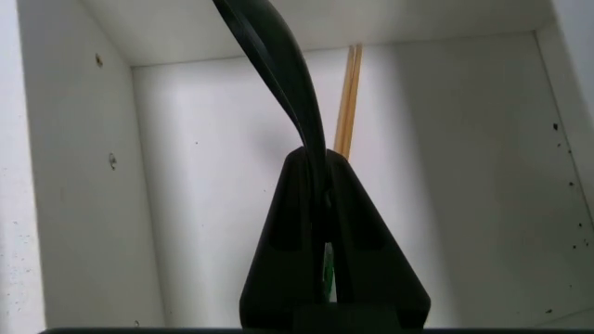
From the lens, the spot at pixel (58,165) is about 13.2 cm away.
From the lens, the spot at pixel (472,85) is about 29.0 cm away.
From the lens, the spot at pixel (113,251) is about 16.7 cm away.
